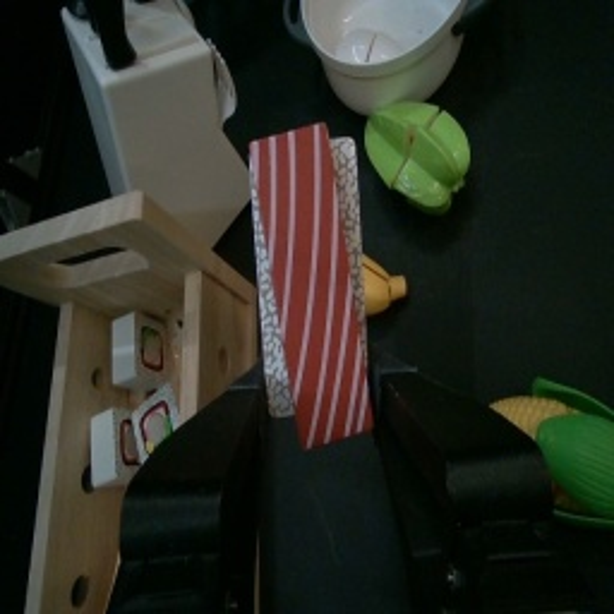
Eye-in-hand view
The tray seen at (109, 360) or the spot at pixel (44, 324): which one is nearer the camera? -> the tray seen at (109, 360)
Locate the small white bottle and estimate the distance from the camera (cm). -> not in frame
